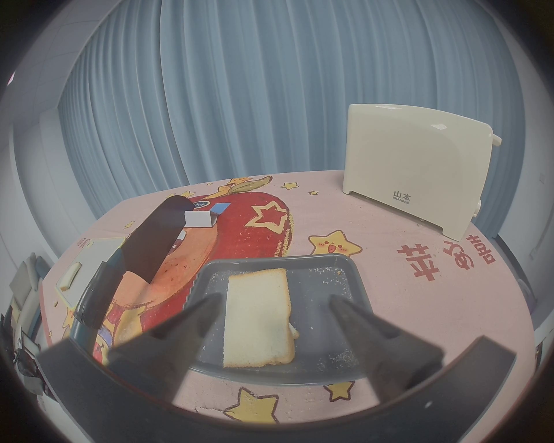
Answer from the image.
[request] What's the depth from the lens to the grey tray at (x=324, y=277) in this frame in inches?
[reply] 5.2 inches, roughly.
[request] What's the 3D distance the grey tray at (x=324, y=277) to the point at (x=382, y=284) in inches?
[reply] They're about 2.3 inches apart.
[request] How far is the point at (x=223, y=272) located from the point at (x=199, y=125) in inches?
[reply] They're about 39.0 inches apart.
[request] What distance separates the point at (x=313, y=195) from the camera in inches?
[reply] 11.2 inches from the camera.
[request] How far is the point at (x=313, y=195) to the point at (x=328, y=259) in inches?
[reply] The distance is about 6.6 inches.
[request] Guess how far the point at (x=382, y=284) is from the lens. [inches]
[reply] 4.7 inches or so.
